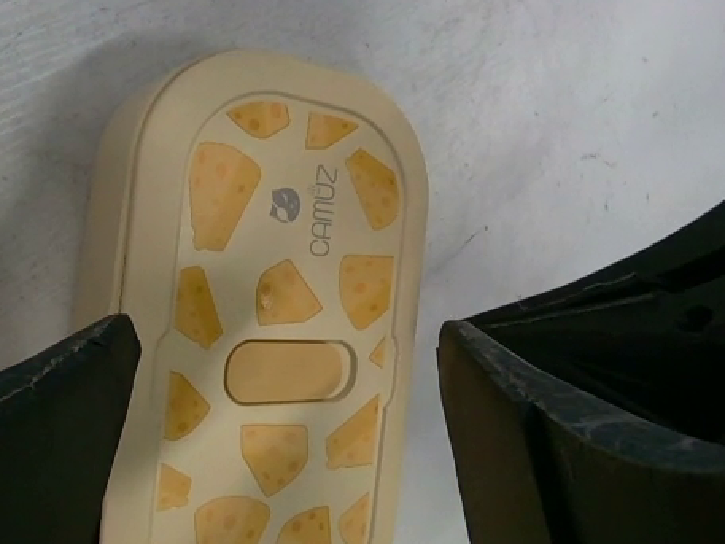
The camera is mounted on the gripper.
[INFO] depth reading for the point at (533, 512): 89 millimetres
[INFO] larger camera distance the point at (445, 215) or the point at (314, 34): the point at (445, 215)
[INFO] the point at (317, 338) distance from viewpoint: 197 millimetres
[INFO] the point at (428, 5) camera depth: 286 millimetres
[INFO] sensor-to-point at (142, 145) distance: 154 millimetres
[INFO] range to the point at (8, 24): 174 millimetres
